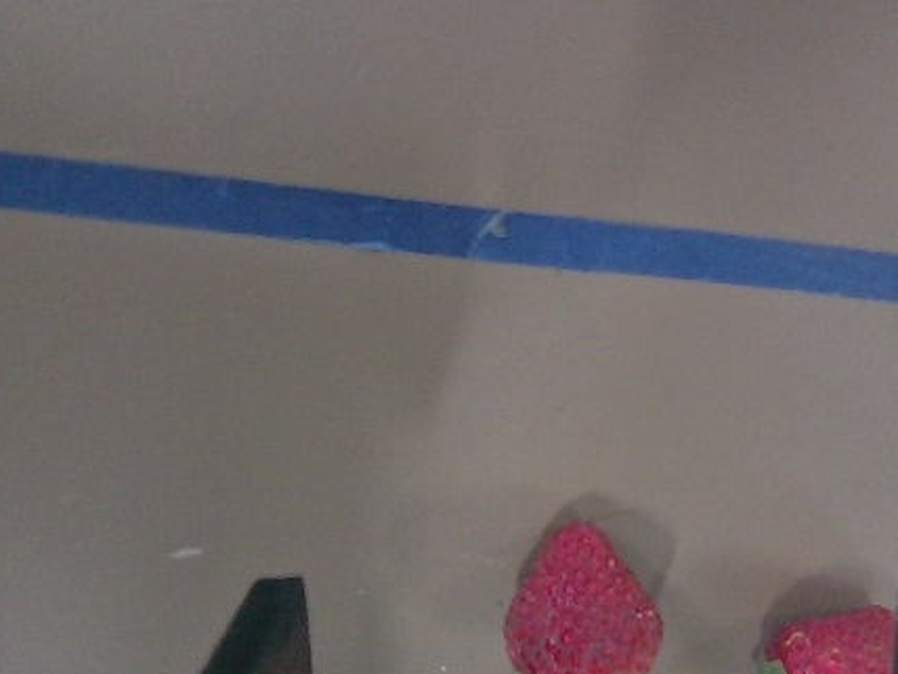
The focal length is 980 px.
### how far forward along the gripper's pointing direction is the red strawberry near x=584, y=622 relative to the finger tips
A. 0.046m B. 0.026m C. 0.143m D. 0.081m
B

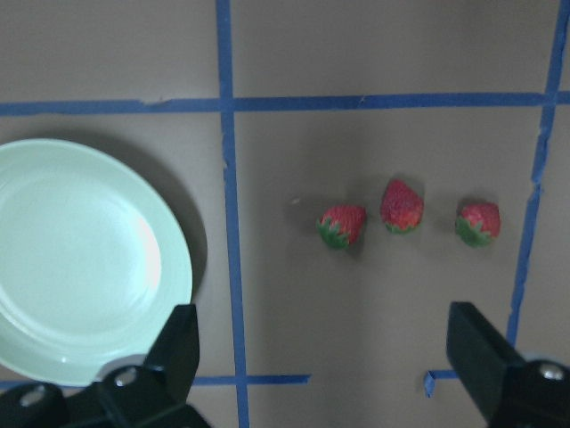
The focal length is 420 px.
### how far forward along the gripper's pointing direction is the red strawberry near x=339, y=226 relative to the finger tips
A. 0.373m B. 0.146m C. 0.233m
B

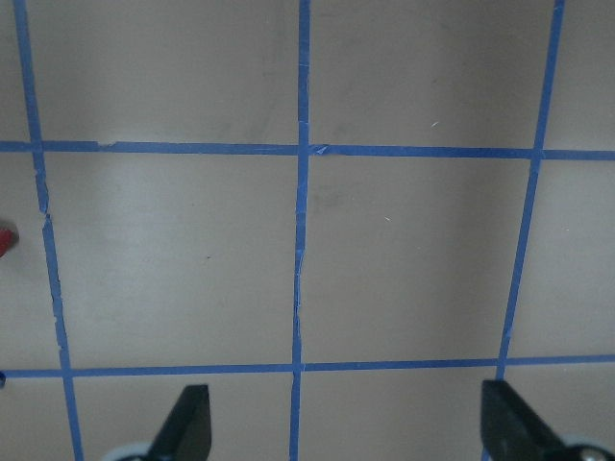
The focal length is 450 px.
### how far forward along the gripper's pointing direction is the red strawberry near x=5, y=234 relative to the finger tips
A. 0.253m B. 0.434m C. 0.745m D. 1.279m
A

